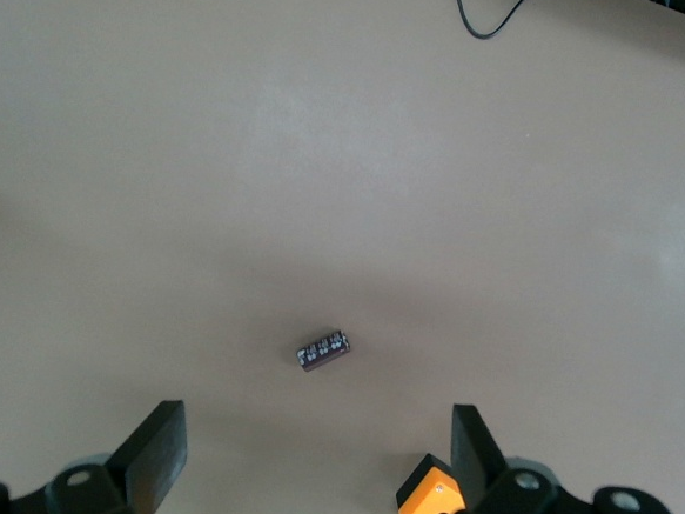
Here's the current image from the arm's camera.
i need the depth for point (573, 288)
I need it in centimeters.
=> 58.1 cm
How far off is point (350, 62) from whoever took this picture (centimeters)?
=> 53.8 cm
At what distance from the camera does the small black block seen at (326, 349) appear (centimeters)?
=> 56.1 cm
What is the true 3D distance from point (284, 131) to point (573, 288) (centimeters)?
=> 41.8 cm
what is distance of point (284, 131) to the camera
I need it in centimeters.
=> 54.7 cm
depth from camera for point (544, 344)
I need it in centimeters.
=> 59.0 cm
